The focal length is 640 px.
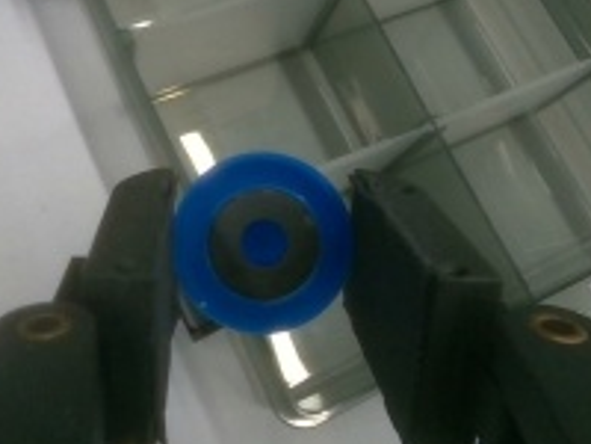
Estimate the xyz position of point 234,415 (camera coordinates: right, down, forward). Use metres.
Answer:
(-0.017, 0.052, 0.177)

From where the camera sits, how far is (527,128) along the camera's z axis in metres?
0.227

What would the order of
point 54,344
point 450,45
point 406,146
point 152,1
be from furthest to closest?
point 450,45 → point 152,1 → point 406,146 → point 54,344

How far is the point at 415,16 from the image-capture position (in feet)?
0.745

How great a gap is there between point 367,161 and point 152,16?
0.087 m

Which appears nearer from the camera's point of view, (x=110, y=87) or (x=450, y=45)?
(x=110, y=87)

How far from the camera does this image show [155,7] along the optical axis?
20.0 centimetres

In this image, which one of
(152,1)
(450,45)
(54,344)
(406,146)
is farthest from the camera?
(450,45)

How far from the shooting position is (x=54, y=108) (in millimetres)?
183

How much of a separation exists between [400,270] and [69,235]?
0.123m

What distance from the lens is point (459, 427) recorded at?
77mm

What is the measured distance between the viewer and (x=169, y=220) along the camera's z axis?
0.084 metres

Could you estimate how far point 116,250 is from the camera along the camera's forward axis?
0.232 feet

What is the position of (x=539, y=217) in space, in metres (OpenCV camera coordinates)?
(0.077, -0.002, 0.220)

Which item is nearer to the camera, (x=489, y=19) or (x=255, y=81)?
(x=255, y=81)

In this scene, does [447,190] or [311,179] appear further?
[447,190]

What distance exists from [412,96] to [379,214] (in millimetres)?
95

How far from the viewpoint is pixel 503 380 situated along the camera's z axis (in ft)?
0.228

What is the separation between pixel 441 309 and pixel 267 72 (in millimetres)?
147

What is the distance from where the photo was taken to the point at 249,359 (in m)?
0.171

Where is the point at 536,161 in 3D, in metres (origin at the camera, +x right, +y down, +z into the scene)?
(0.079, -0.021, 0.225)

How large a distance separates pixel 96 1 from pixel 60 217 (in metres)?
0.062

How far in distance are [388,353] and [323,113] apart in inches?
5.29
